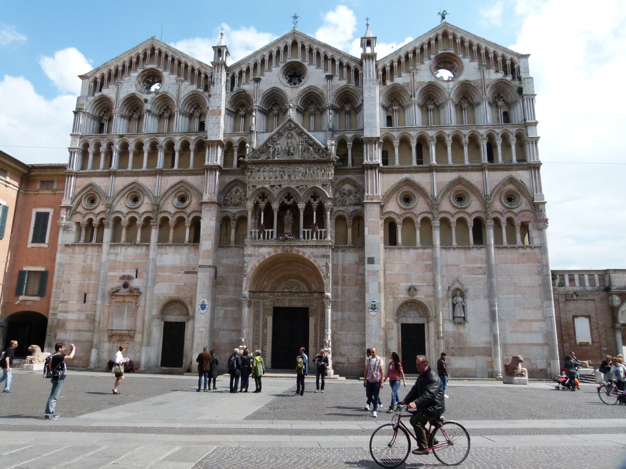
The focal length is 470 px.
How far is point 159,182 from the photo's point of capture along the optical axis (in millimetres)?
33500

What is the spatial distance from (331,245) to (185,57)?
1868cm

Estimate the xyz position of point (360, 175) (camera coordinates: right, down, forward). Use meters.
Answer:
(3.25, -4.00, 32.09)

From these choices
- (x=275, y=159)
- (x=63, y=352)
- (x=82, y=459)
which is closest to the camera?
(x=82, y=459)

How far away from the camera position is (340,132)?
33.1 meters

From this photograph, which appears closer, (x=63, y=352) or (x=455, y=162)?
(x=63, y=352)

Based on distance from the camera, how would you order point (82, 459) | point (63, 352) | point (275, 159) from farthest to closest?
1. point (275, 159)
2. point (63, 352)
3. point (82, 459)

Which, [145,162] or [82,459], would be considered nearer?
[82,459]

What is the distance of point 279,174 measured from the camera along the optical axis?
31.1m

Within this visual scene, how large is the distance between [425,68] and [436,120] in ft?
12.9

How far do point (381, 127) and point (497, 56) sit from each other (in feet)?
32.3

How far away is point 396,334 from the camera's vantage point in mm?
29734

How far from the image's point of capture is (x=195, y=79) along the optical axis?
3547 cm

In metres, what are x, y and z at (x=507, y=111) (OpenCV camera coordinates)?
(13.71, -8.68, 33.38)

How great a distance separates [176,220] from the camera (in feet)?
108

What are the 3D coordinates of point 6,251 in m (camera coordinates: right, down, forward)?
(-21.88, 1.20, 33.81)

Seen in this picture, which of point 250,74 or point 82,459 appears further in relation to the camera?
point 250,74

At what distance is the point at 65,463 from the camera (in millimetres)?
8359

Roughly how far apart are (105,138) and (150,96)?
15.1 ft

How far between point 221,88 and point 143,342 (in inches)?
719

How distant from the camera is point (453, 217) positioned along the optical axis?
31.0m

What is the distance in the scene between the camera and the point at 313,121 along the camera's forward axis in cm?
3428

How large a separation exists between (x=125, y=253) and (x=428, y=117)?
76.2ft
